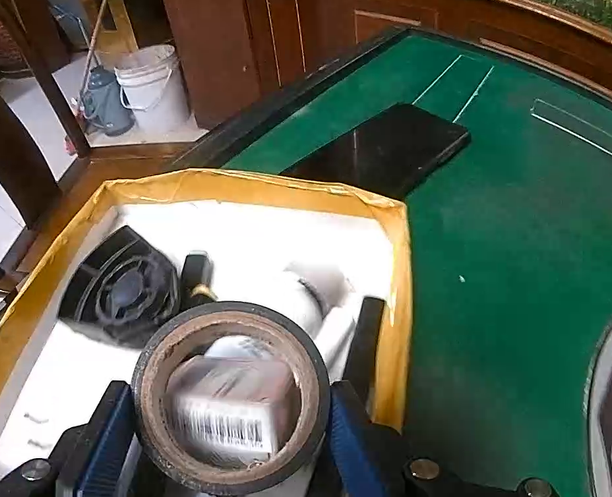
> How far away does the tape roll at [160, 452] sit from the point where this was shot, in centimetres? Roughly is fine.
Roughly 9 centimetres
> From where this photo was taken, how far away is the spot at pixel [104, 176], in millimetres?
Roughly 752 millimetres
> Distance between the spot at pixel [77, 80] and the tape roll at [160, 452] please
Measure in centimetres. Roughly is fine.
Roughly 307 centimetres
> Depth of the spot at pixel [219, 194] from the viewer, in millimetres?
Roughly 224 millimetres
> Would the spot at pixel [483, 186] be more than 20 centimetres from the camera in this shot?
Yes
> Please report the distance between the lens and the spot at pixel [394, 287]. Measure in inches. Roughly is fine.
Roughly 7 inches
